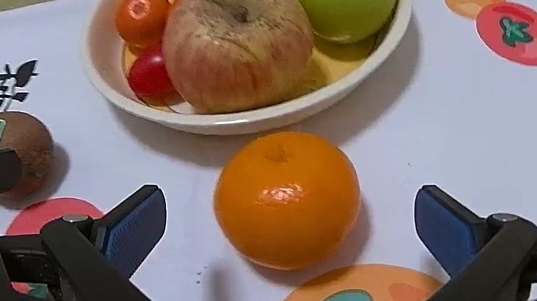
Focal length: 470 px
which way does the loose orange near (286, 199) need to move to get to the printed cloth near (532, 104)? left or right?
Right

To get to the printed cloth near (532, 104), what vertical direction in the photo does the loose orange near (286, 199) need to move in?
Up

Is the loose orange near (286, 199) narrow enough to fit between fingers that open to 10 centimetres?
Yes

